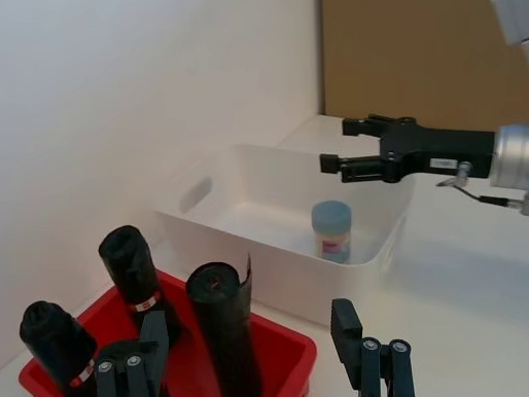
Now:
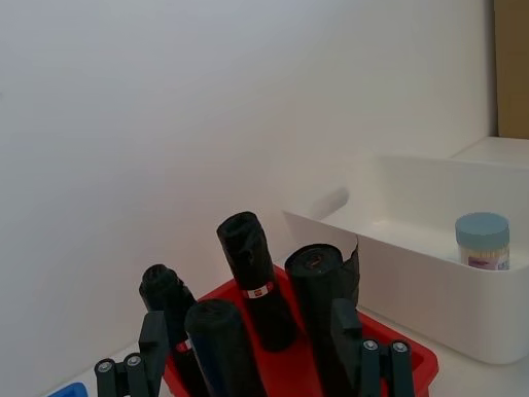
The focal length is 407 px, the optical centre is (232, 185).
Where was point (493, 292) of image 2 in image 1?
[351, 280]
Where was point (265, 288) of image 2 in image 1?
[152, 299]
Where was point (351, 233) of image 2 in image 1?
[229, 234]
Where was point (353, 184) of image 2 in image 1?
[216, 172]
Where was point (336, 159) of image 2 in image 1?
[196, 147]
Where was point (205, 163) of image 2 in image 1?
[65, 165]
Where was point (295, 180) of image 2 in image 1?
[160, 171]
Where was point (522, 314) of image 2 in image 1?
[369, 292]
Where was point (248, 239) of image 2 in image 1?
[135, 257]
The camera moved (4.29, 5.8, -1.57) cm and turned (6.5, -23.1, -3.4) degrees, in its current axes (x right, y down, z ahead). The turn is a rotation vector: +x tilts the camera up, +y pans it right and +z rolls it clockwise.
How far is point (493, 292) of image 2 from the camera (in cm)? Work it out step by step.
In image 1: (351, 280)
Lens distortion: small
Corrected for the turn = (351, 280) rotated by (-6.5, 23.1, 3.4) degrees = (567, 376)
Parallax in y = 376 − 292 = 84 px
Pixels from centre = 376 − 185 = 191 px
Depth = (focal length × move down − pixels from centre × move ahead) / parallax = (407 × 5.8 − 191 × (-1.57)) / 84 = (2360.6 − (-299.87)) / 84 = 2660.47 / 84 = 31.7 cm
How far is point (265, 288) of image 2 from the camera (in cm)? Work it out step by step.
In image 1: (152, 299)
Lens distortion: small
Corrected for the turn = (152, 299) rotated by (-6.5, 23.1, 3.4) degrees = (310, 351)
Parallax in y = 351 − 288 = 63 px
Pixels from centre = 351 − 185 = 166 px
Depth = (focal length × move down − pixels from centre × move ahead) / parallax = (407 × 5.8 − 166 × (-1.57)) / 63 = (2360.6 − (-260.62)) / 63 = 2621.22 / 63 = 41.6 cm
